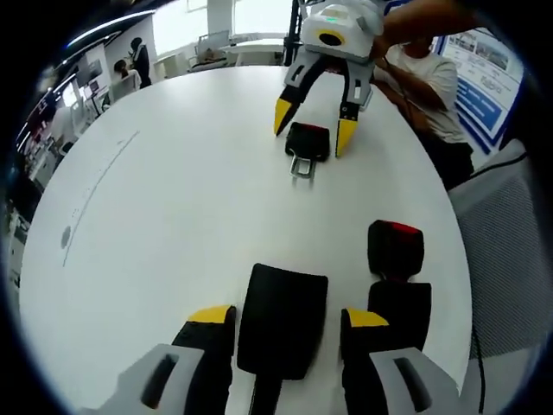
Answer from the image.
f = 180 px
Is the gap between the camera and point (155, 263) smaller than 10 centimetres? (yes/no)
No.
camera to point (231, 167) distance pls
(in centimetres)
19.5 centimetres.
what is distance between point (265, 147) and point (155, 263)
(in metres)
0.182 metres.
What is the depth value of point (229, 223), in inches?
6.3 inches.
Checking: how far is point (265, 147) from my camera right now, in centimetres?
21.7 centimetres.
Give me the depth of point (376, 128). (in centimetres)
27.9 centimetres.
